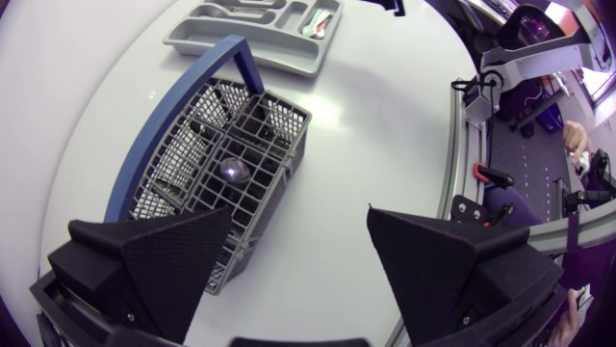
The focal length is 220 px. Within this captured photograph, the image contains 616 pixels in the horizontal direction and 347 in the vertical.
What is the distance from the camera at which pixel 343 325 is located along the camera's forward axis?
25.6 cm

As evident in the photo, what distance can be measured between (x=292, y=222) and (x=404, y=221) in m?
0.256

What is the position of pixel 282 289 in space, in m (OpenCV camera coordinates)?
(-0.024, 0.193, 0.277)

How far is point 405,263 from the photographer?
0.222 feet

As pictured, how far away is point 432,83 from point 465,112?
4.21 inches

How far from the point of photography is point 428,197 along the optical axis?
0.324 meters

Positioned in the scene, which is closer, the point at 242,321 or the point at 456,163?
the point at 242,321

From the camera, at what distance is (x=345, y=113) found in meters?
0.371

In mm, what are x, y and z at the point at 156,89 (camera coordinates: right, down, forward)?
(-315, -150, 391)

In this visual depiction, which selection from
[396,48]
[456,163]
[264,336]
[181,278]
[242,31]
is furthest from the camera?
[396,48]

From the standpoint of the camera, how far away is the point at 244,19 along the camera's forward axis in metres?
0.439

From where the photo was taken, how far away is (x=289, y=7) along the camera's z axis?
421mm

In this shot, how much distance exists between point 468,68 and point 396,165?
413 millimetres

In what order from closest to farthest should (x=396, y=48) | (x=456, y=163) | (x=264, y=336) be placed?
1. (x=264, y=336)
2. (x=456, y=163)
3. (x=396, y=48)

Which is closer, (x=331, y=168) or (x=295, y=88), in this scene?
(x=331, y=168)

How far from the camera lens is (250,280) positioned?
0.919 ft

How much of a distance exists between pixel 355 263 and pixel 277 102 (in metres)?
0.250

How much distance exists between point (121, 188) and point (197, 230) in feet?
0.274

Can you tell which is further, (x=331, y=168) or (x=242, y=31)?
(x=242, y=31)

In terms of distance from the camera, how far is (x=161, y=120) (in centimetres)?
11.9

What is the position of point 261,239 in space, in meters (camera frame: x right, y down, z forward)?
(-0.055, 0.120, 0.301)

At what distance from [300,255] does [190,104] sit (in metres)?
0.254

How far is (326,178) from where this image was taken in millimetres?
333
